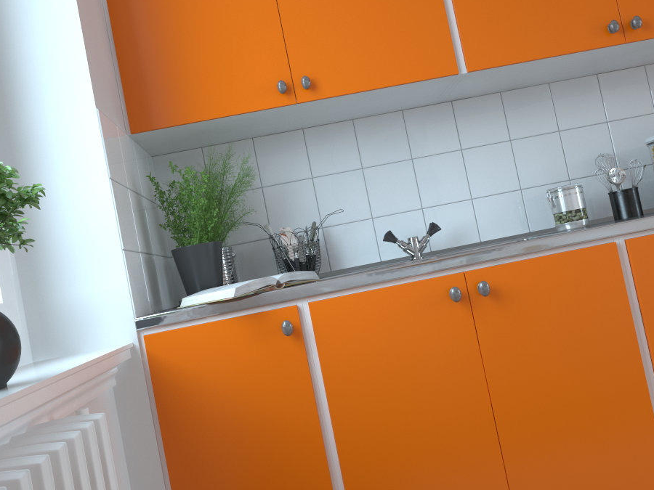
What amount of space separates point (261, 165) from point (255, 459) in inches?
43.1

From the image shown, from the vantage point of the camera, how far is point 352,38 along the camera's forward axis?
2.01 meters

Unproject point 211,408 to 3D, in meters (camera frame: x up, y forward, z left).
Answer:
(-0.41, 1.62, 0.29)

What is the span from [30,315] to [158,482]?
53 cm

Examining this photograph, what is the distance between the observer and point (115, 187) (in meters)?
1.67

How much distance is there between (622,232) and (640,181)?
32.7 inches

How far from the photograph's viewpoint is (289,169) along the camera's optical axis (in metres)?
2.34

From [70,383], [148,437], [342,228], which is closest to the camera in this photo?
[70,383]

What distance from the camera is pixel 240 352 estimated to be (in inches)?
64.3

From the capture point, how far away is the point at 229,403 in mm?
1625

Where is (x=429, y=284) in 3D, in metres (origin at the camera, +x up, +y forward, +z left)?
(-0.10, 1.67, -0.26)

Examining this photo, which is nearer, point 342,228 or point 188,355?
point 188,355

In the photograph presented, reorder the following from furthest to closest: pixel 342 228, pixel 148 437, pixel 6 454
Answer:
1. pixel 342 228
2. pixel 148 437
3. pixel 6 454

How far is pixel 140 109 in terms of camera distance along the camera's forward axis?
1958 mm

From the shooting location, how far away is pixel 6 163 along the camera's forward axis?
1.62m

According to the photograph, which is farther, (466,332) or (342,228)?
(342,228)

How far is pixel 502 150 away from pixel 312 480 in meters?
1.39

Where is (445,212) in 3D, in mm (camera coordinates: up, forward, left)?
(120, 2367, -434)

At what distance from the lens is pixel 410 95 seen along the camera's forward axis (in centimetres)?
218

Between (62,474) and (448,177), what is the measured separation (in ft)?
5.89

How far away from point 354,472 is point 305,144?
3.92 feet

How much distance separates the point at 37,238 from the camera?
5.30 feet

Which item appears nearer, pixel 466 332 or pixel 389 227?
pixel 466 332
